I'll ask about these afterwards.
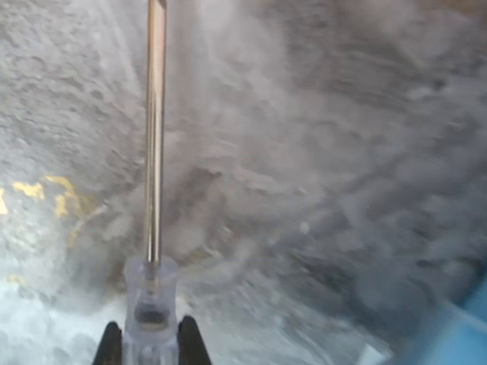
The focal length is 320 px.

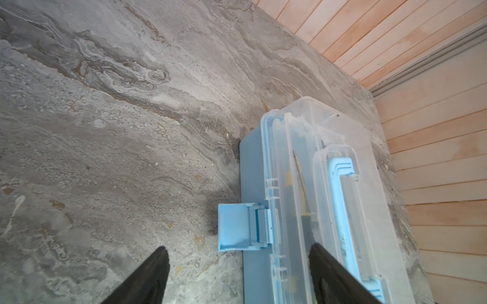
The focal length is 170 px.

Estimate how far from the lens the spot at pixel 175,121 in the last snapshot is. The camera is 234 mm from the spot at pixel 175,121 in the last snapshot.
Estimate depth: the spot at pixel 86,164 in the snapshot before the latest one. It's roughly 94 mm from the lens.
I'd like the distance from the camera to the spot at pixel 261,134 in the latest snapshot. Estimated at 216 mm.
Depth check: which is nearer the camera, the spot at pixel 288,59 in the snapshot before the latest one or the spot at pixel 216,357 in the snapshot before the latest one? The spot at pixel 288,59 in the snapshot before the latest one is closer.
